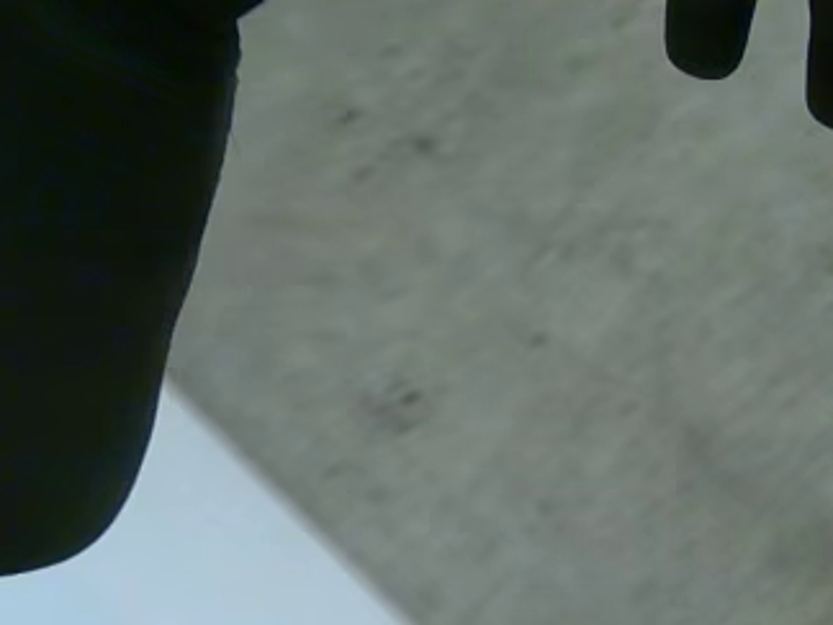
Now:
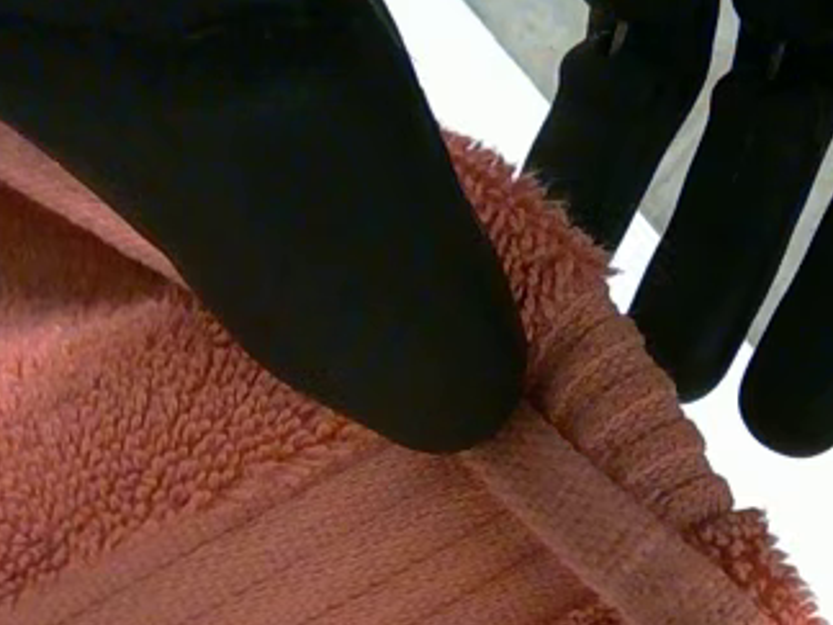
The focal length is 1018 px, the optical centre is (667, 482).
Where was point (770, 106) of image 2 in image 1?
out of view
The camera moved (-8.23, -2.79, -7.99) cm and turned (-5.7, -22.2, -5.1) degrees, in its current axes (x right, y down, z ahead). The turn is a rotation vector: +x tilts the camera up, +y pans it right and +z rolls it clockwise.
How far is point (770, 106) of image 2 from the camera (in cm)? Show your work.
In image 1: out of view, so can't triangulate
Estimated depth ≈ 12.9 cm
